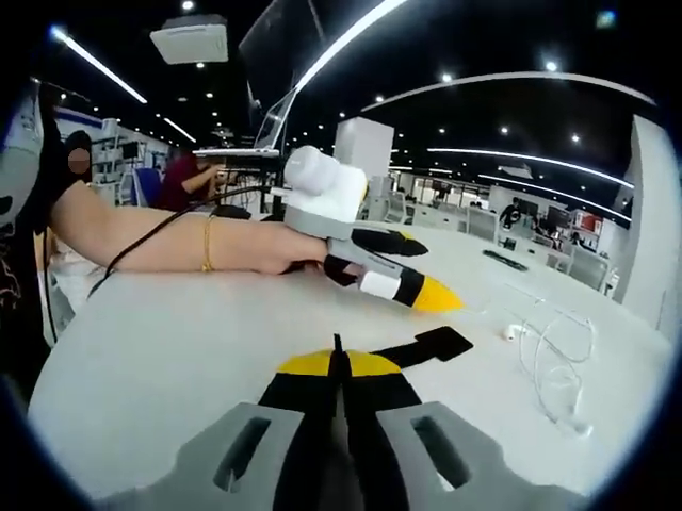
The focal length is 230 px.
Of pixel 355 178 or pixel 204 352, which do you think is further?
pixel 355 178

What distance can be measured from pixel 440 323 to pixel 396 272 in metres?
0.068

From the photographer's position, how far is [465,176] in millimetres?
4846

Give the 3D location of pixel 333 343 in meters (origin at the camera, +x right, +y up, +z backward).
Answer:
(-0.004, -0.063, -0.150)

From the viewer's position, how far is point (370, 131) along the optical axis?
166.25 inches

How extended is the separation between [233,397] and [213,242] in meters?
0.158

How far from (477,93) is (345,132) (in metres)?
2.908

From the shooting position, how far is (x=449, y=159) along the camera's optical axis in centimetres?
473.4

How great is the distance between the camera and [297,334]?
15.4 cm

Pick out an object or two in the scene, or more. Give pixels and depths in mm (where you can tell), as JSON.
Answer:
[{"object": "black Velcro strap", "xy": [426, 346], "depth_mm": 153}, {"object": "white table", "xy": [160, 330], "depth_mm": 116}, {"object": "laptop", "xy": [268, 122]}, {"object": "seated person", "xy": [197, 177]}]

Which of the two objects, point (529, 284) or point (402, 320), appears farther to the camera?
point (529, 284)

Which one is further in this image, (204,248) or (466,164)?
(466,164)

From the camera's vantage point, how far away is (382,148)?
4354mm

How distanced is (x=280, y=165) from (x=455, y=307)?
2.363 ft

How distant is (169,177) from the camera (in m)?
1.212

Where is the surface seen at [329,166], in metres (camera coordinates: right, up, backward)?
(-0.008, 0.074, -0.179)

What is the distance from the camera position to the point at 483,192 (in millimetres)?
4747

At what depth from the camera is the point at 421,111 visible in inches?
138.85
